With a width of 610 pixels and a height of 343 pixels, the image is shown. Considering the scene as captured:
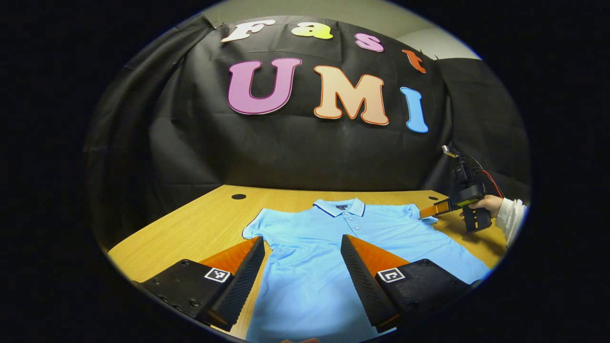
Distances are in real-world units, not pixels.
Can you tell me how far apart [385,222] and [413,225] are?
81mm

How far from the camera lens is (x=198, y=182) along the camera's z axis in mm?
571

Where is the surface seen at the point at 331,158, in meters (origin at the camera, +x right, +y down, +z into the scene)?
(0.106, -0.071, 0.585)

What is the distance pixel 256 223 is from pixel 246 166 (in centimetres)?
33.5

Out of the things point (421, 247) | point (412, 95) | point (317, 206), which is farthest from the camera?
point (412, 95)

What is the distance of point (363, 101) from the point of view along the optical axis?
0.535 m

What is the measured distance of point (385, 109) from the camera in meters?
0.543

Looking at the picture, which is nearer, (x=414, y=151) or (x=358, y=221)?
(x=358, y=221)

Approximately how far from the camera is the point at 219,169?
1.905 ft

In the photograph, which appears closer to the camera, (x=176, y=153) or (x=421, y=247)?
(x=421, y=247)

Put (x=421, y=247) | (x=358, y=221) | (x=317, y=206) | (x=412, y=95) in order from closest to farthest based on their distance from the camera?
1. (x=421, y=247)
2. (x=358, y=221)
3. (x=317, y=206)
4. (x=412, y=95)

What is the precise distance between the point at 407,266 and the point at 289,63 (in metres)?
0.720

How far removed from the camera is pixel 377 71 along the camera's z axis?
503mm

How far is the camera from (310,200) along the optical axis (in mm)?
483

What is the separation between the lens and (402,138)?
56.5 centimetres

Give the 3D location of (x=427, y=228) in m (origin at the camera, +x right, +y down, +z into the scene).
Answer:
(0.308, 0.153, 0.263)

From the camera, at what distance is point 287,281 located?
0.536ft

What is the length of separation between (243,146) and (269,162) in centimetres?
13.0

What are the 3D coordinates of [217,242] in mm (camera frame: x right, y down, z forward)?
(-168, 148, 232)

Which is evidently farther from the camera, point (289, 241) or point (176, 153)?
point (176, 153)

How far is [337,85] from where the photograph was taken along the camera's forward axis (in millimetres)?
518

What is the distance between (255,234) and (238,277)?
0.224 metres

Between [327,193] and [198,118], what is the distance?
653 millimetres
